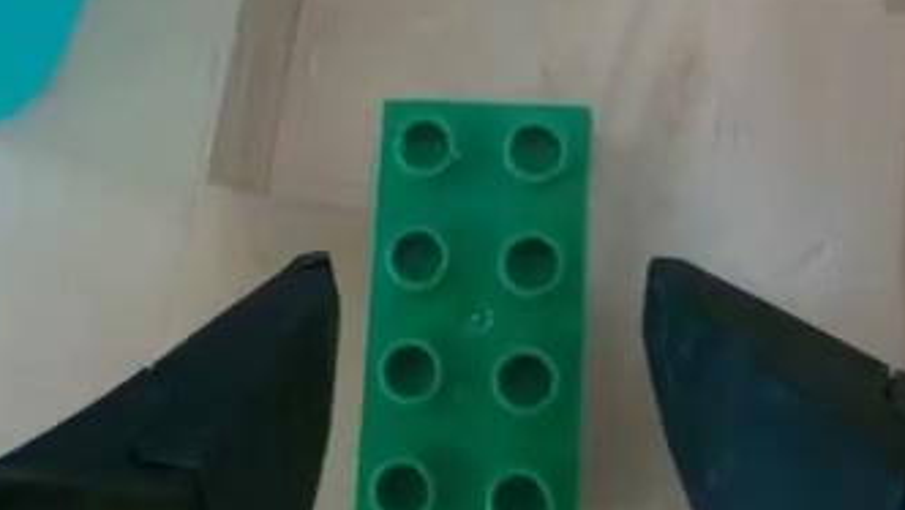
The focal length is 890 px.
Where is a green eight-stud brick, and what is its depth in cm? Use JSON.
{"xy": [470, 448], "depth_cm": 12.0}
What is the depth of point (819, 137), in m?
0.142
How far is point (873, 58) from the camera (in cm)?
14.3
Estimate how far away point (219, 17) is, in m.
0.161
